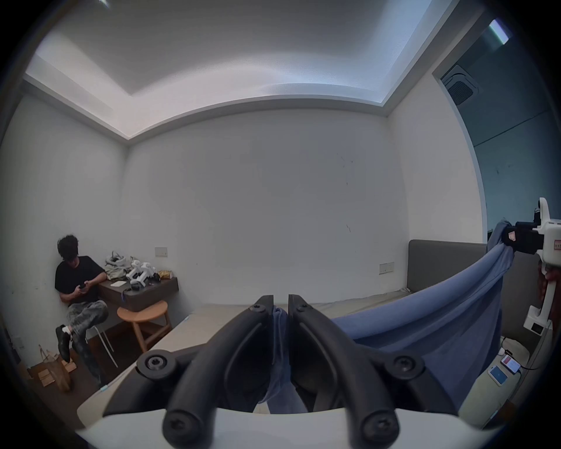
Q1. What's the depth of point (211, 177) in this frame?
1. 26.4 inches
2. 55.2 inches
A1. 2

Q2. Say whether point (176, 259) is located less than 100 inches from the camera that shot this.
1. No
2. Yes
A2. 2

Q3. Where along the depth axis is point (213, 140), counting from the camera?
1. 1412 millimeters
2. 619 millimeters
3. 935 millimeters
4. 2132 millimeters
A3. 1

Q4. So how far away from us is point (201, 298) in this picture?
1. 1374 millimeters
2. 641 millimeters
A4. 1

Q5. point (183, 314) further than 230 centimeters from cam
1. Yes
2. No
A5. 2

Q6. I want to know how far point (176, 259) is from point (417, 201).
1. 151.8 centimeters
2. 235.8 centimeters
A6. 2

